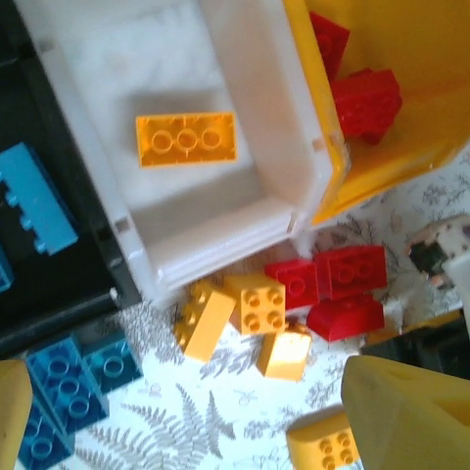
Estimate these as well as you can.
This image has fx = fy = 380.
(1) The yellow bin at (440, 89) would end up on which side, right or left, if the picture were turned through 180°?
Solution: left
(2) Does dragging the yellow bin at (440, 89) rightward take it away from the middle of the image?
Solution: yes
